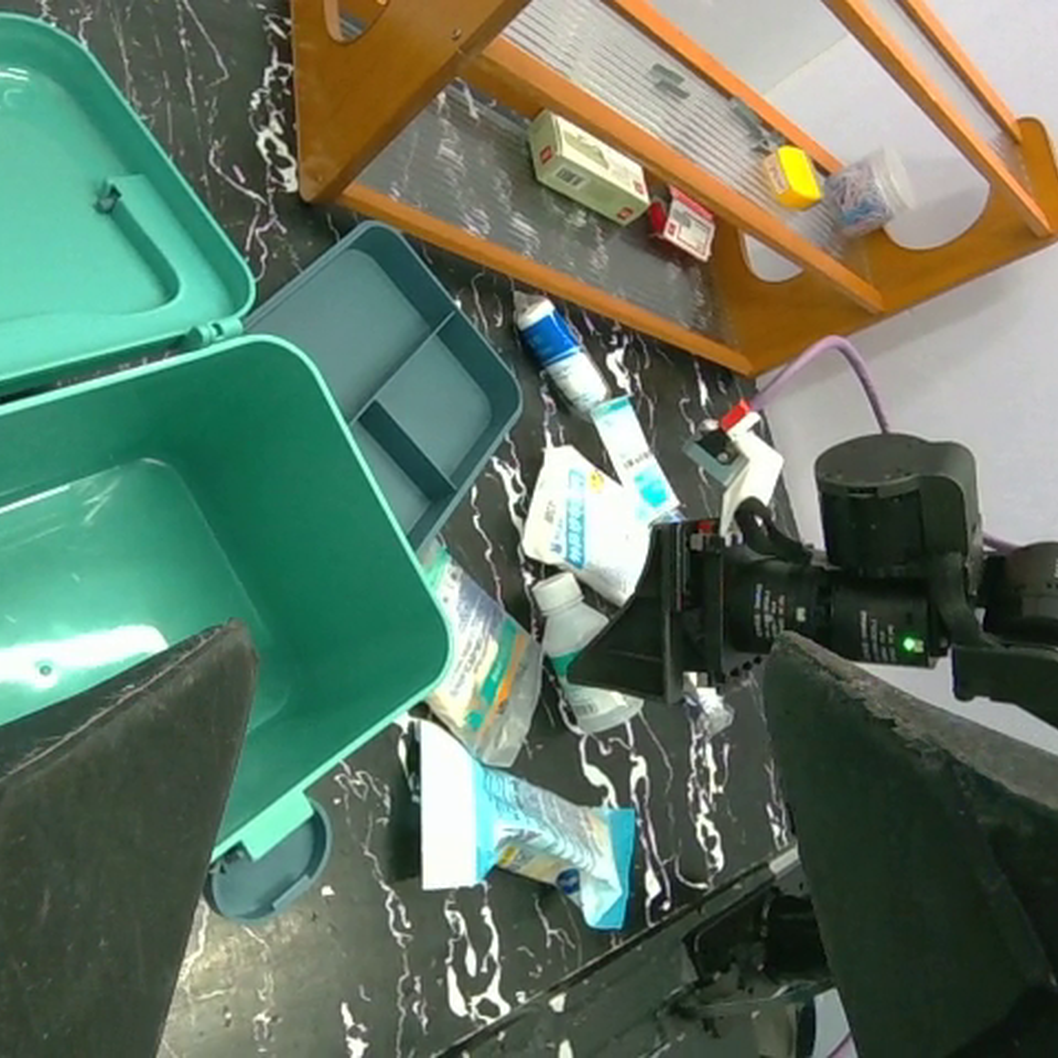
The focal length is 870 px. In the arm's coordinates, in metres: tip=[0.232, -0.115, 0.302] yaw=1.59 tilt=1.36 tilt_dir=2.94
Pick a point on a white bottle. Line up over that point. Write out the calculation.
White bottle: at (596, 706)
Where the gripper would land: (4, 781)
Offset right in the image ≈ 0.328 m
Offset up in the image ≈ 0.074 m
Image right, in the arm's axes = (cos(yaw), sin(yaw)) = (cos(1.59), sin(1.59)) = (-0.019, 1.000)
Image up, in the arm's axes = (-sin(yaw), cos(yaw)) = (-1.000, -0.019)
Move = offset right × image right + offset up × image up = 0.328 × (-0.019, 1.000) + 0.074 × (-1.000, -0.019) = (-0.080, 0.327) m
Target = tip + move = (0.232, -0.115) + (-0.080, 0.327) = (0.152, 0.212) m
Length of the move = √((-0.080)² + 0.327²) = 0.337 m
Lined up before the move (within 0.02 m)? 0.337 ≥ 0.02, so no
